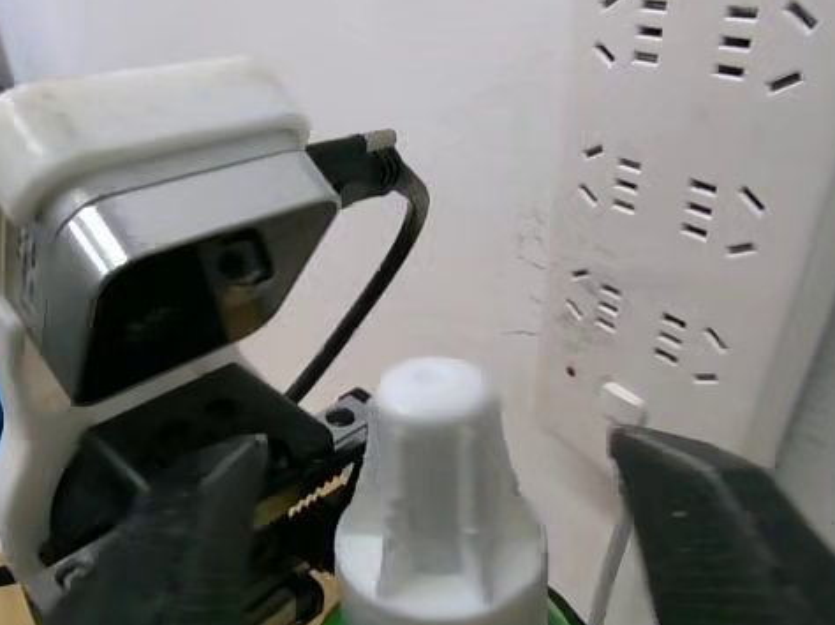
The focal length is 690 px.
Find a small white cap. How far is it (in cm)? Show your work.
Pixel: (441, 541)
Endpoints: (336, 555), (540, 525)
Apparent size = sqrt((540 - 336)^2 + (555 - 525)^2) = 206 px
True size ≈ 2.7 cm
Depth = focal length * true size / apparent size = 690 * 2.7 / 206 = 9.0 cm
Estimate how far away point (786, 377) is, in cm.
19.2
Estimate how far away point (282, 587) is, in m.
0.14
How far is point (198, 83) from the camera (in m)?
0.10
